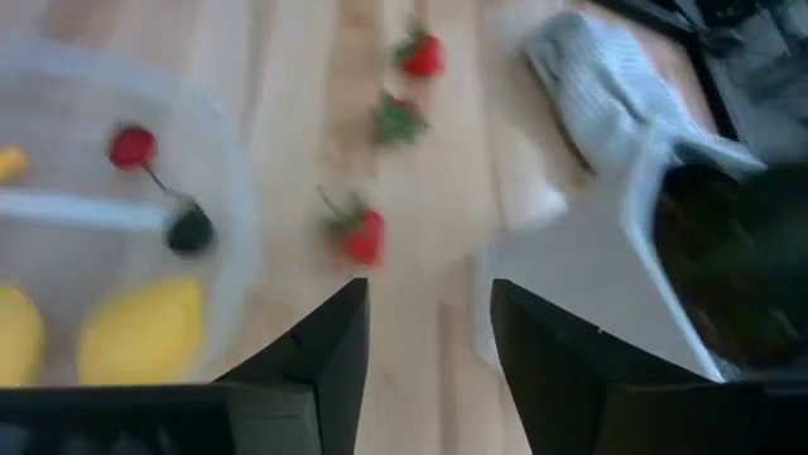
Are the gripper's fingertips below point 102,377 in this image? No.
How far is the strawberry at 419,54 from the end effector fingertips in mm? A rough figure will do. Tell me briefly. Something like 265 mm.
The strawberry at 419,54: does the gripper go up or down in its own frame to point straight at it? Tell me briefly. Move up.
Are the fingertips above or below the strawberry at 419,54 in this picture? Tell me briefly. In the picture, the fingertips are below the strawberry at 419,54.
